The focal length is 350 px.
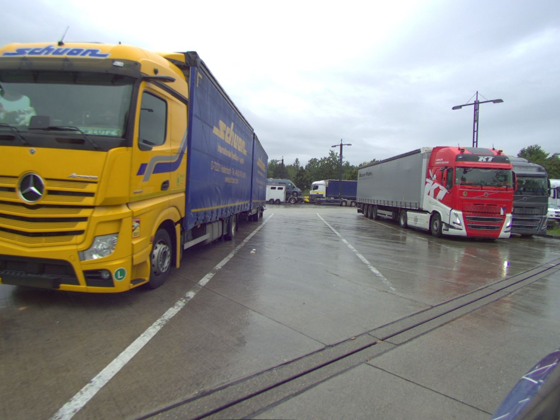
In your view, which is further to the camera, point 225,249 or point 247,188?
point 247,188

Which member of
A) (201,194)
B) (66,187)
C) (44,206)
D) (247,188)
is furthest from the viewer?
(247,188)

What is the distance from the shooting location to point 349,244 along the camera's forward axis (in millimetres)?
11594

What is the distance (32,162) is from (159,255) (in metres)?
2.11

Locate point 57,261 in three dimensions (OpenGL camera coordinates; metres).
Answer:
(-2.82, -0.63, -4.21)

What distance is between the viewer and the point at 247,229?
14366mm

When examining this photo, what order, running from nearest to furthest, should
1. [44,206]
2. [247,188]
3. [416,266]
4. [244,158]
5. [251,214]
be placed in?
[44,206] < [416,266] < [244,158] < [247,188] < [251,214]

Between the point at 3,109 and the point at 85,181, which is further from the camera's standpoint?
the point at 3,109

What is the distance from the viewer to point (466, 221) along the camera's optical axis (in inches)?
562

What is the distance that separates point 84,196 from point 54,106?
2340mm

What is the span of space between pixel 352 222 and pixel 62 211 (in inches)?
730

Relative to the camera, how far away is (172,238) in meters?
6.12

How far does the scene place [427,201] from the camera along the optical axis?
16.8 meters

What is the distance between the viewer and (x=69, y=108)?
5524 mm

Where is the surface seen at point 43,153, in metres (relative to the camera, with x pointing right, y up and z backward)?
(-2.94, 0.67, -4.11)

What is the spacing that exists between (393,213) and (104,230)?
63.9ft

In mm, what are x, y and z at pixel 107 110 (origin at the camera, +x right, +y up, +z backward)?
(-2459, 1366, -4791)

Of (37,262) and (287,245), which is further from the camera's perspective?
(287,245)

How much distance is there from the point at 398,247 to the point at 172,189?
8.07 metres

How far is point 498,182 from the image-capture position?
14268mm

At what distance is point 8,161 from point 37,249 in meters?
1.13

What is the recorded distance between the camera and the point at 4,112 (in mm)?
4459

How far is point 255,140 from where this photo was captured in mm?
15097
